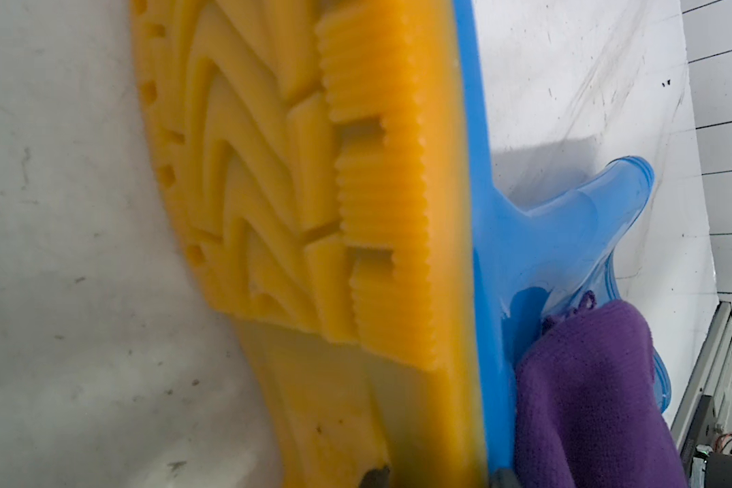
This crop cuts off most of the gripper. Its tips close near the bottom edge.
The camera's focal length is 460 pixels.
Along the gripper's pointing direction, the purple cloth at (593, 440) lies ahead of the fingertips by 2.9 centimeters.
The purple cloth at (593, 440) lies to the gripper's right.
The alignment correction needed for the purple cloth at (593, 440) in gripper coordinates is 4.9 centimeters to the right and 2.2 centimeters down.
